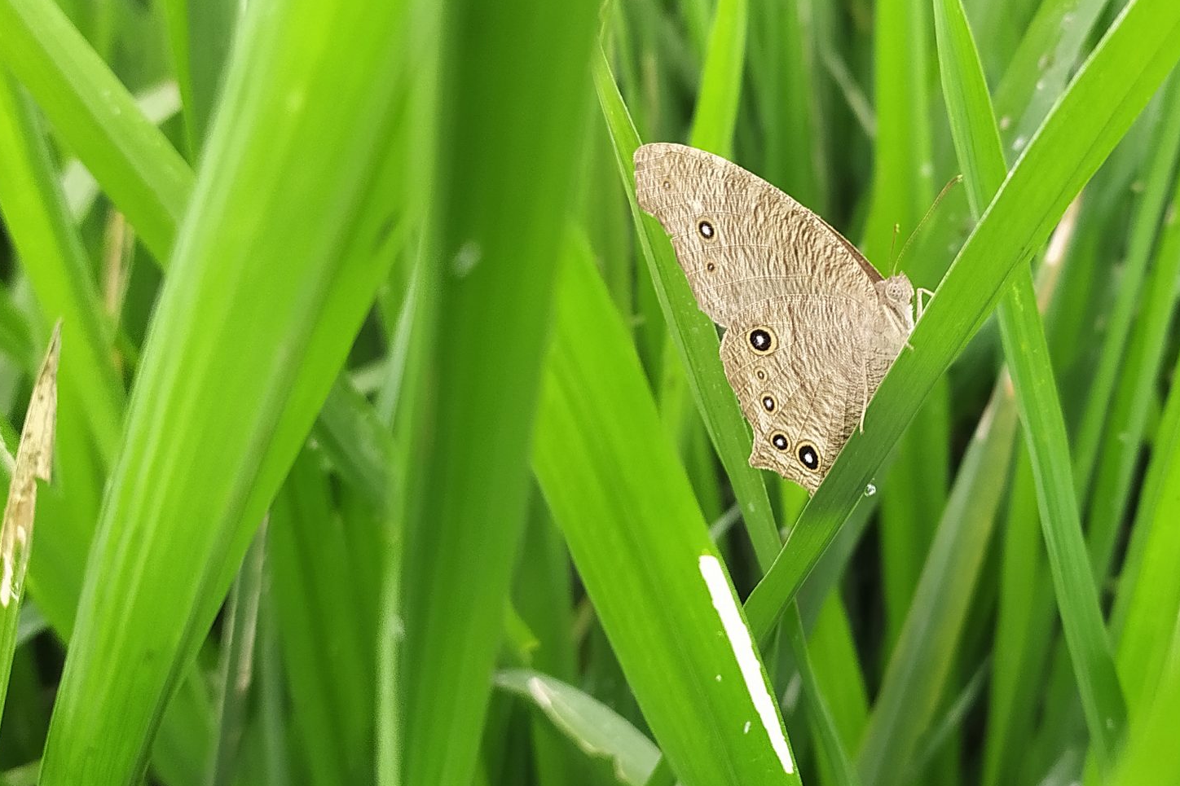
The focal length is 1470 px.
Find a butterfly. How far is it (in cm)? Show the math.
Location: (781, 305)
Edges: (684, 147), (851, 430)
Span in the image = sqrt((851 - 684)^2 + (430 - 147)^2) = 329 px
True span ≈ 3.8 cm
Distance from the camera = focal length * true span / span in the image = 1470 * 3.8 / 329 = 17.0 cm
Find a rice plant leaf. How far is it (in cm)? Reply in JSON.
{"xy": [1027, 339], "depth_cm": 16.5}
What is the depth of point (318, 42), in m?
0.09
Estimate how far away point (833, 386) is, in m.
0.17
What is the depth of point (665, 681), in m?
0.13
